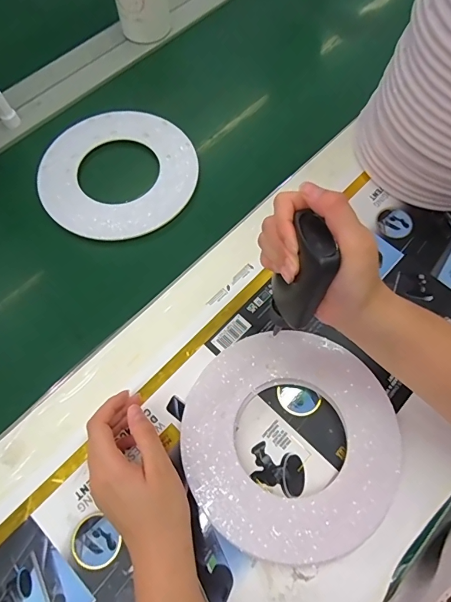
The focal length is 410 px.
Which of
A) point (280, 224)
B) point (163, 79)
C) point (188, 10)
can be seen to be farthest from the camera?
point (188, 10)

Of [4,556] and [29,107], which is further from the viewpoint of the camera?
[29,107]

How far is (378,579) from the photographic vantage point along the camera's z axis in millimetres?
345

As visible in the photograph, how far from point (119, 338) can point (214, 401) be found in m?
0.123

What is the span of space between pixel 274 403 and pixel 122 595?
0.206 meters

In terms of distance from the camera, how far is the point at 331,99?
24.51 inches

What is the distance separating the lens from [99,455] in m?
0.318

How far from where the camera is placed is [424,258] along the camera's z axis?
462 mm

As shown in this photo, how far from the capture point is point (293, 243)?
11.37 inches

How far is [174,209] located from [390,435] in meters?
0.337

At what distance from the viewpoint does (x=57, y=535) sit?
35.8 cm

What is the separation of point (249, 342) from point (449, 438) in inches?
8.36

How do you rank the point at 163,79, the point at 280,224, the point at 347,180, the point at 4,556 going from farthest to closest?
the point at 163,79 > the point at 347,180 > the point at 4,556 > the point at 280,224

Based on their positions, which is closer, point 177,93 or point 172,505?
point 172,505

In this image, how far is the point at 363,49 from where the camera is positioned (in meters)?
0.619

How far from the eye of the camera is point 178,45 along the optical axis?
580 mm

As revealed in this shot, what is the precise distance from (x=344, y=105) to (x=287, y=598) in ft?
2.045

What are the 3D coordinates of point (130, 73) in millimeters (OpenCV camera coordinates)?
(-135, -323, 580)

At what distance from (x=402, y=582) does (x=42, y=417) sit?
35.0 cm

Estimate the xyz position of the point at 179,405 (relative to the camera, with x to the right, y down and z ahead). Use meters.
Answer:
(-0.045, 0.103, 0.403)

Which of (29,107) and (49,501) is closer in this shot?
(49,501)

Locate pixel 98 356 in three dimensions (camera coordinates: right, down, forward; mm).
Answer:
(-130, 57, 421)

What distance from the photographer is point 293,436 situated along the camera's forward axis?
1.282 feet
